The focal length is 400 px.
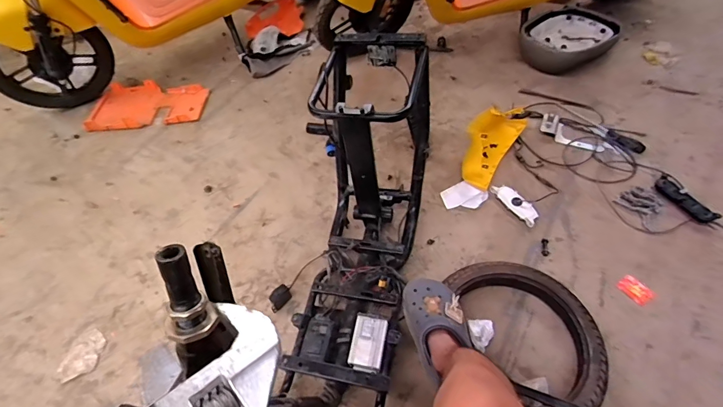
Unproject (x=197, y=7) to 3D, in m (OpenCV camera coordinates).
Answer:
(-0.610, -0.728, 1.480)

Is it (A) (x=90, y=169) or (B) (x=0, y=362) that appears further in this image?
(A) (x=90, y=169)

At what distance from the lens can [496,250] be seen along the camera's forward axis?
104.2cm

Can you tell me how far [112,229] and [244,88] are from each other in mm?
691

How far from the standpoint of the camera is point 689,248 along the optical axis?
1.030 m

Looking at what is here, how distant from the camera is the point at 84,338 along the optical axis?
0.952 m

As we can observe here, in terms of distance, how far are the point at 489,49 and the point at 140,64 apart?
4.751 ft

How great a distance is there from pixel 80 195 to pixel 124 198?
0.152 metres

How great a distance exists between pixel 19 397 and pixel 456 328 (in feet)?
3.174

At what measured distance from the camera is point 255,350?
1.022ft

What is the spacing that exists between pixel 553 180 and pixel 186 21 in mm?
1379

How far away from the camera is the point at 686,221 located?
1076mm

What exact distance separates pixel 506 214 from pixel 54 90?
5.490 ft

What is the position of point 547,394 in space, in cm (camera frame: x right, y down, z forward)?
(35.7, 36.8, 76.6)

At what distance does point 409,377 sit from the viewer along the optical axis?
0.858m

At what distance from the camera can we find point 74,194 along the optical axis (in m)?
1.252

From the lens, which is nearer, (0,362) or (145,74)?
(0,362)

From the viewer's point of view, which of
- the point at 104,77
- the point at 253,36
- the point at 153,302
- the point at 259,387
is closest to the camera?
the point at 259,387

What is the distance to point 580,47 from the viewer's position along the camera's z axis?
153.4 centimetres

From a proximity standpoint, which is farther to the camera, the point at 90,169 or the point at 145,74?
the point at 145,74

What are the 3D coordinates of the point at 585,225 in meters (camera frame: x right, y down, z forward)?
(0.602, 0.059, 1.073)

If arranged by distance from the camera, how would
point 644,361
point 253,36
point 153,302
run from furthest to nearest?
1. point 253,36
2. point 153,302
3. point 644,361

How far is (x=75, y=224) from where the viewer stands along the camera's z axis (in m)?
1.168
